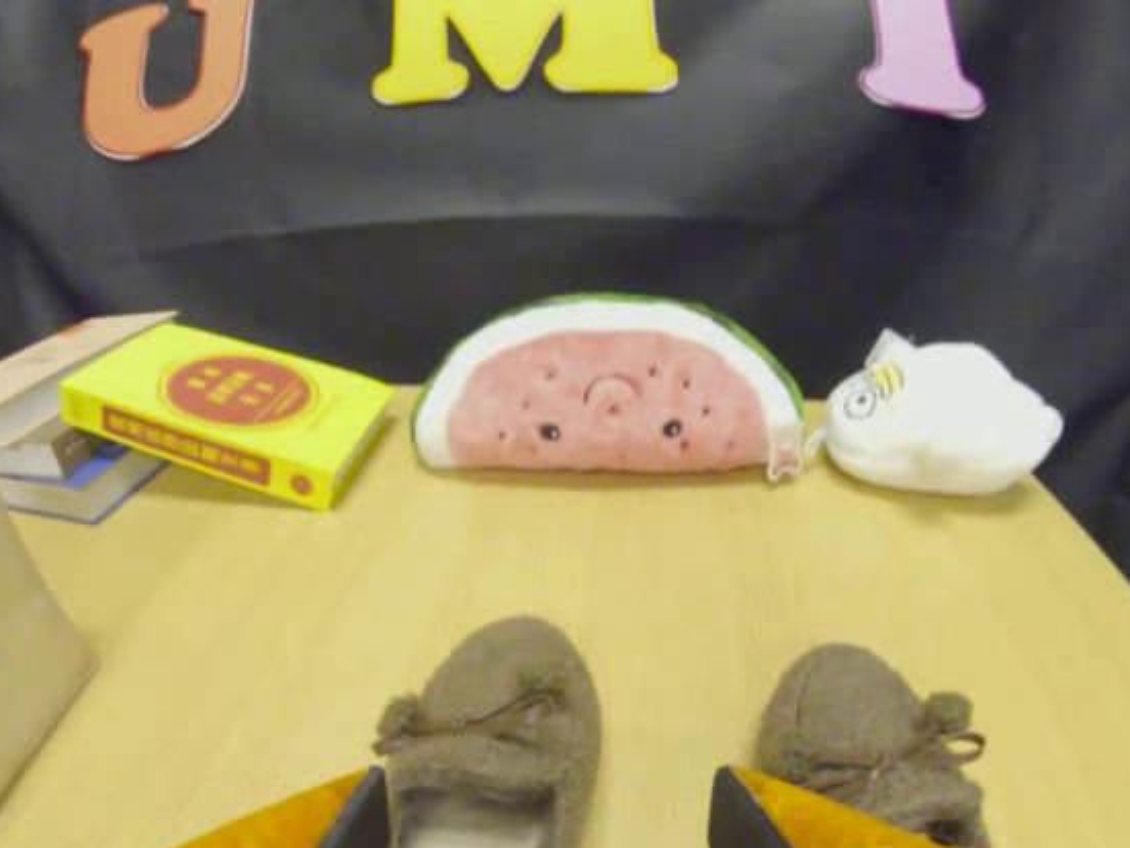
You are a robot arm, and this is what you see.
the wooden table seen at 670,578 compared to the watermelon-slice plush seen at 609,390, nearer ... wooden table
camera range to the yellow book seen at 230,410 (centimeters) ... 48.9
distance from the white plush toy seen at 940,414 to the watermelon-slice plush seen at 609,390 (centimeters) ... 25.2
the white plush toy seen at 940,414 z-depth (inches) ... 17.1
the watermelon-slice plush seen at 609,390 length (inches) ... 10.9
